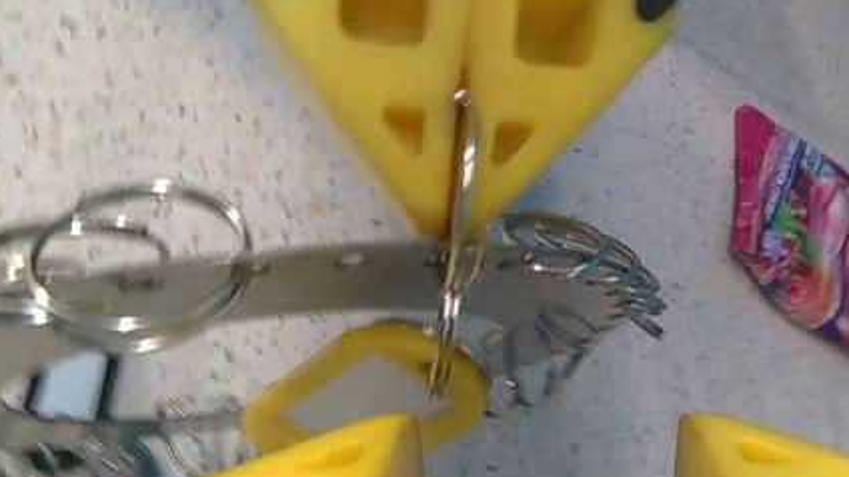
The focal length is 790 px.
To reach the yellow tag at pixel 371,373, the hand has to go left.
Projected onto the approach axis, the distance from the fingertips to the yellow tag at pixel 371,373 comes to 17 millimetres.
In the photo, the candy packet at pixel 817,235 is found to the right of the gripper.
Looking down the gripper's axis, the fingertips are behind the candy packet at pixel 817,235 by 314 millimetres.
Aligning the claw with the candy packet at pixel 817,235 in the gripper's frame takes 157 millimetres to the right and 162 millimetres down.
